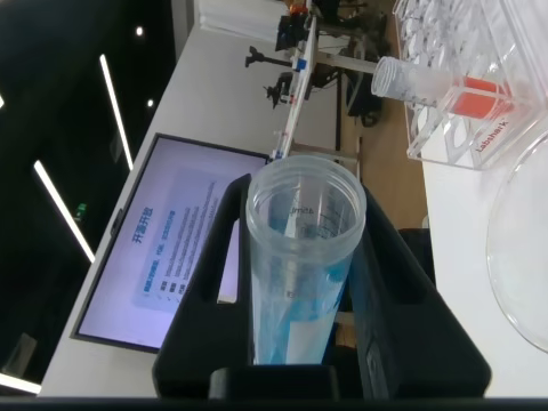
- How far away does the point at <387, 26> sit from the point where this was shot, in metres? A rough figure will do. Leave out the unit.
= 3.20
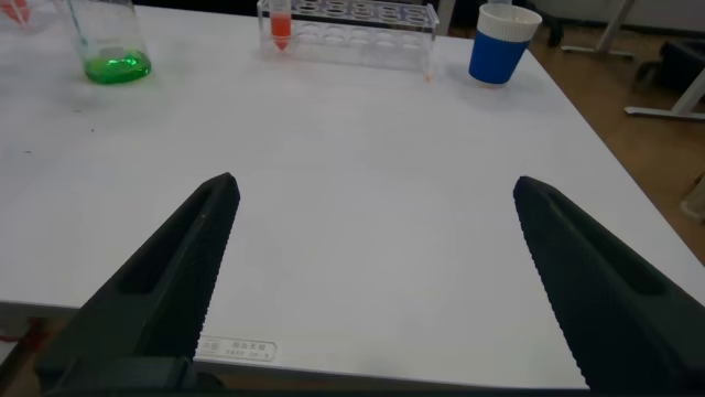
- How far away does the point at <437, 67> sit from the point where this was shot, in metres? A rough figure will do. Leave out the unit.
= 0.53
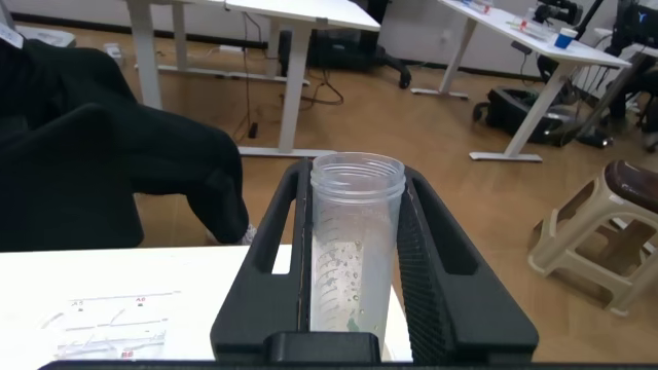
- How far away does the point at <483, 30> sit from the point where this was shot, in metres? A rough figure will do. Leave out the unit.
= 3.25
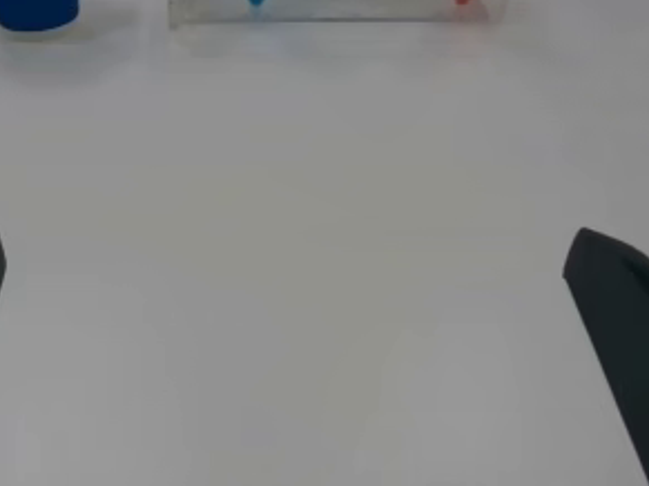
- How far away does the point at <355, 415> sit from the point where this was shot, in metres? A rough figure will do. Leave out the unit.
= 0.27
